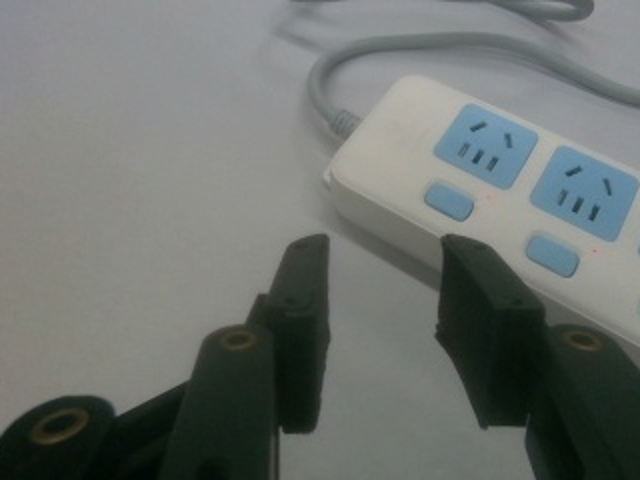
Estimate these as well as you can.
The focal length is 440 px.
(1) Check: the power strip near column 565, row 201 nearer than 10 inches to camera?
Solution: Yes.
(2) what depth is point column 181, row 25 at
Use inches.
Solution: 10.2 inches.
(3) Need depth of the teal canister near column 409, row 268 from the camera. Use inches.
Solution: No teal canister in this image.
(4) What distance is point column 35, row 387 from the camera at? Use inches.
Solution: 6.8 inches.
